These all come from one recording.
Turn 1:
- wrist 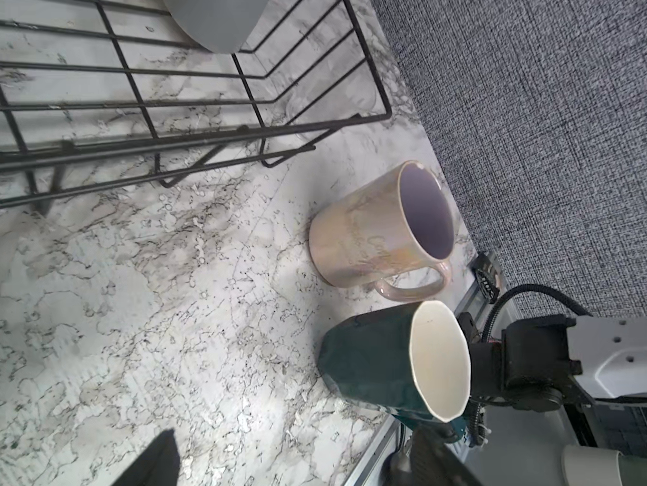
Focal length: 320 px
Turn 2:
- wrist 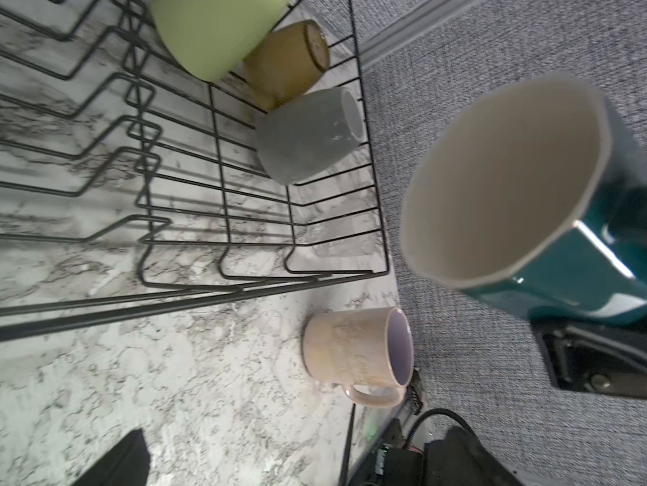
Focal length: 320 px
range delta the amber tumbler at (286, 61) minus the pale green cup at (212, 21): 8.9 centimeters
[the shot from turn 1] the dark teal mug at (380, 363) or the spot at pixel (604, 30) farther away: the spot at pixel (604, 30)
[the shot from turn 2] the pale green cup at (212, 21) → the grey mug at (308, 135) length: 12.4 centimeters
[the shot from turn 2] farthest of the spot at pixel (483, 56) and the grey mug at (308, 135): the spot at pixel (483, 56)
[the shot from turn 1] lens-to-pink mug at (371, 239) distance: 27.7 centimeters
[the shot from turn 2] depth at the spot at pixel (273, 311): 37.1 centimeters
